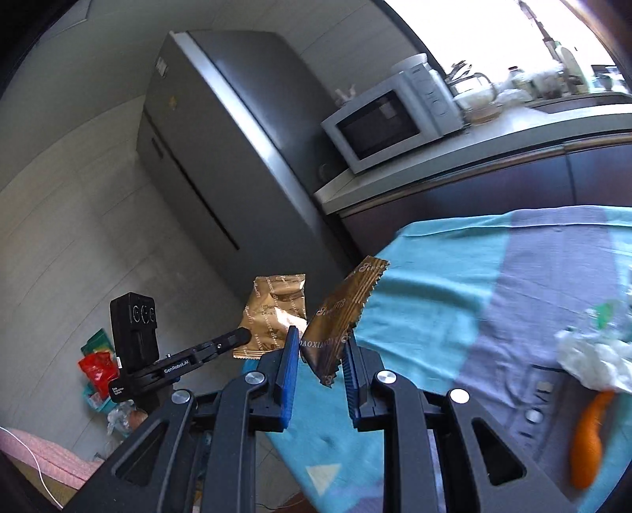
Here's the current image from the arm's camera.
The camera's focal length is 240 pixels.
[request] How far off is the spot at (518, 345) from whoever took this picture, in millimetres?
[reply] That's 156 mm.
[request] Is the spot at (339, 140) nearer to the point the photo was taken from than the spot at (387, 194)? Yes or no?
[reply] no
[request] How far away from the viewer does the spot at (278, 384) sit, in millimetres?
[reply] That's 76 mm.
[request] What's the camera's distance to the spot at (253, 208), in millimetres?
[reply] It's roughly 856 mm from the lens.
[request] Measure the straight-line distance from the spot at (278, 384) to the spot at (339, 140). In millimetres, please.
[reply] 908 mm or so.
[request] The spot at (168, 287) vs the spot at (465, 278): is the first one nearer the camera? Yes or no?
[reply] no
